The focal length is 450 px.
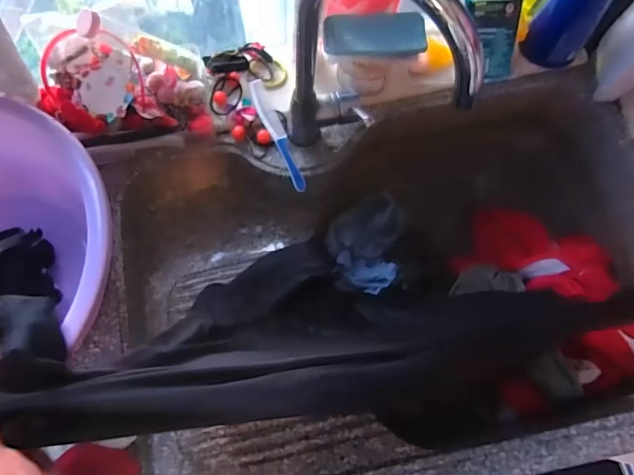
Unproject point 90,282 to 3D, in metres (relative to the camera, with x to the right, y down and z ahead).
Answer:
(-0.229, 0.044, 0.436)

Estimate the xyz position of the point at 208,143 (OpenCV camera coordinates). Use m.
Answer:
(-0.161, -0.139, 0.642)

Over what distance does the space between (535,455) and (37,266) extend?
66.5 centimetres

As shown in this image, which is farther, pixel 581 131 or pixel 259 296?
pixel 581 131

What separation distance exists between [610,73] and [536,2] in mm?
154

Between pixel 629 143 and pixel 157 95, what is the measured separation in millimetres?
693

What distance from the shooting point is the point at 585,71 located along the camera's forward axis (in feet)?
2.470

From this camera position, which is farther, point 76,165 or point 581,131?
point 581,131

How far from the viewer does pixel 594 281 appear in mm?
735

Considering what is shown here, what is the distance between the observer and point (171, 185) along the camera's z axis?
29.18 inches

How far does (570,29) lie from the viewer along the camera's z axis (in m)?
0.662

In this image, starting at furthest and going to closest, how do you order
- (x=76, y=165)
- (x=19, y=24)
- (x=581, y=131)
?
(x=581, y=131), (x=19, y=24), (x=76, y=165)

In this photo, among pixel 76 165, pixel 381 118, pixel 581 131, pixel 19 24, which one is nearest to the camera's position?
pixel 76 165

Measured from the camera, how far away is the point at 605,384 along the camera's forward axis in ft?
2.200

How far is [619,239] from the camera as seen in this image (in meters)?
0.772

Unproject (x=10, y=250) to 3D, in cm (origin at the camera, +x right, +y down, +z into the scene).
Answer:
(-39.7, 1.6, 54.9)

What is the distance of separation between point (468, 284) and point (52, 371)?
653mm

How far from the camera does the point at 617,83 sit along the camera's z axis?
68.7cm

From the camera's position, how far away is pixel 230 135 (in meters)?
0.665

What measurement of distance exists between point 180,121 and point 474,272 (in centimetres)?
54.1

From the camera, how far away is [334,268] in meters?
0.674

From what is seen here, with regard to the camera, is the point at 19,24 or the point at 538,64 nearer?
the point at 19,24

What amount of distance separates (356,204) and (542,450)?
0.428 meters
